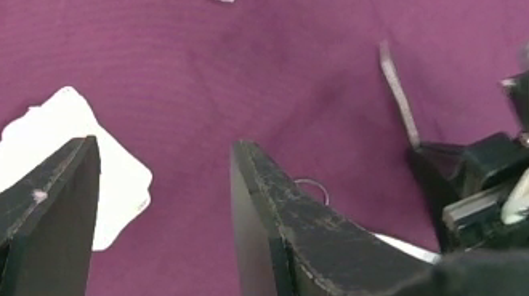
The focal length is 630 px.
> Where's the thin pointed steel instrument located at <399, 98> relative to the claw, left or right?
Right
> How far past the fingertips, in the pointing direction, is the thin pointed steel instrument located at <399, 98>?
5.5 inches
